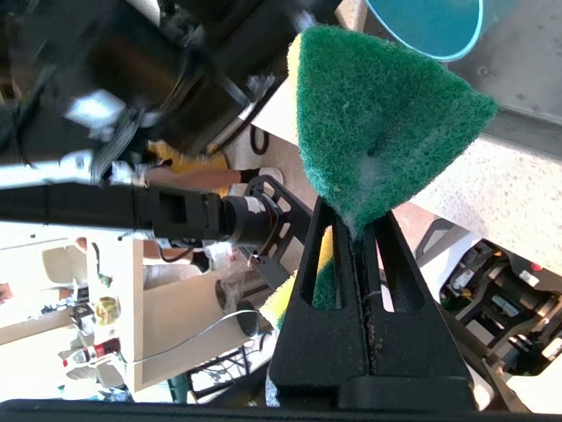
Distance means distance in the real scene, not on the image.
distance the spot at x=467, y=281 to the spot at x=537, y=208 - 841 mm
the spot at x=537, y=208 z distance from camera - 346 mm
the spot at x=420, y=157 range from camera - 97 mm
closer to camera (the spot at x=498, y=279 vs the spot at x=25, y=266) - the spot at x=498, y=279
